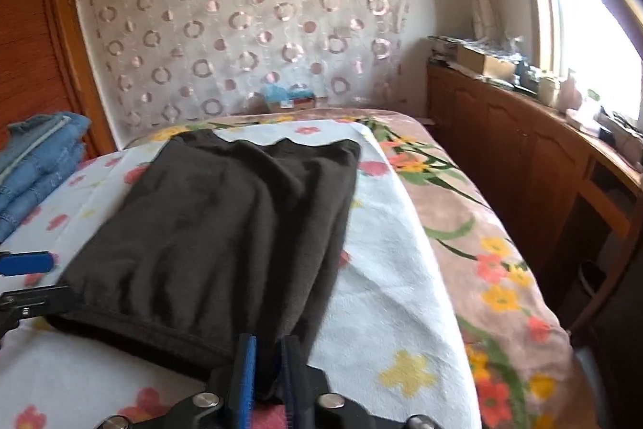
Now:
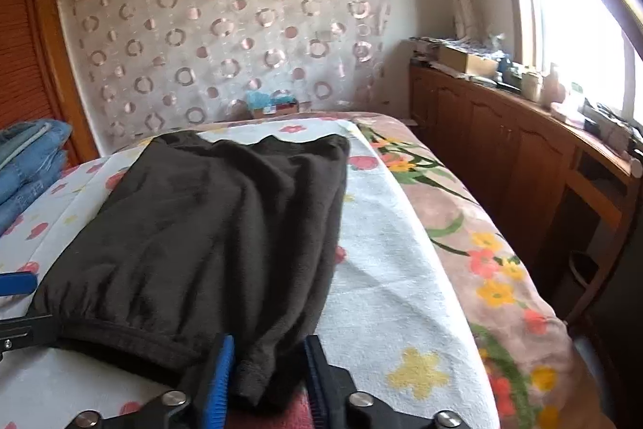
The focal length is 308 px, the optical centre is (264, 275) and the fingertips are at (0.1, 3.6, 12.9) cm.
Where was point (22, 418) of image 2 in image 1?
[42, 401]
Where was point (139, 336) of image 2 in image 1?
[159, 331]
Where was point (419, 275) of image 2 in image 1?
[417, 282]
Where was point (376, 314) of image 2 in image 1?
[373, 317]
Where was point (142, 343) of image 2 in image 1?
[162, 338]
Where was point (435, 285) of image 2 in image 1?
[431, 292]
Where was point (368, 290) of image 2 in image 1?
[368, 294]
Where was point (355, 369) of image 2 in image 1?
[351, 366]
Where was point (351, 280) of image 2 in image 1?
[353, 284]
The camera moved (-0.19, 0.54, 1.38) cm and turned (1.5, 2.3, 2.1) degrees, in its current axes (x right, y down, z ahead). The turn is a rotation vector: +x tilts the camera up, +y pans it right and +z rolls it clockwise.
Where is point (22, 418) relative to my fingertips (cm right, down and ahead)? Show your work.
Same point in image 1: (42, 401)
Lens distortion: too large to triangulate
Depth ≈ 11.4 cm
Right of the camera ≈ -13.3 cm
Down from the camera ≈ 7.9 cm
Offset = (right, down, depth) - fingertips = (-13.3, 7.9, 11.4) - (0.1, 3.6, 12.9) = (-13.4, 4.3, -1.5) cm
Between the fingers? no
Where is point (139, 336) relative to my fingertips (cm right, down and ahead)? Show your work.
Same point in image 1: (159, 331)
Lens distortion: small
Without the rotation = (159, 331) rotated by (-1.5, -2.3, -2.1) degrees = (147, 344)
Parallax in x = 147 - 139 = 8 px, too small to triangulate
Depth ≈ 13.2 cm
Right of the camera ≈ -5.8 cm
Down from the camera ≈ 2.8 cm
Offset = (right, down, depth) - fingertips = (-5.8, 2.8, 13.2) - (0.1, 3.6, 12.9) = (-5.9, -0.8, 0.3) cm
Between the fingers? no
